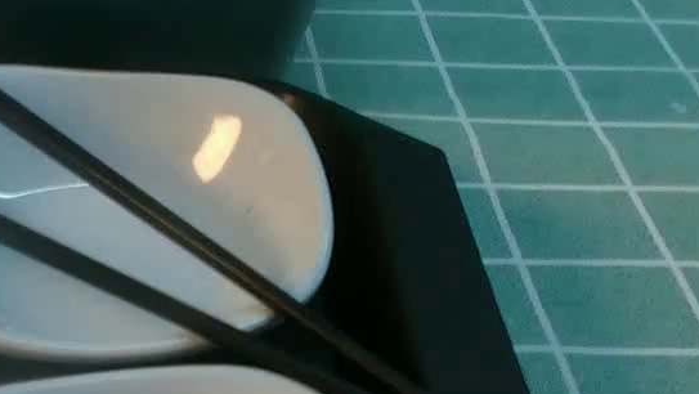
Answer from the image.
Query: From the camera's point of view, how much farther is point x=474, y=182 than point x=32, y=303 in m? Format: JSON
Result: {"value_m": 0.111}
Query: Check which of point x=273, y=285 and point x=167, y=79 is farther from the camera. Format: JSON
Result: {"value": "point x=167, y=79"}
Query: Say which is nearer to the lens: point x=48, y=40 or point x=122, y=312. Format: JSON
Result: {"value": "point x=122, y=312"}
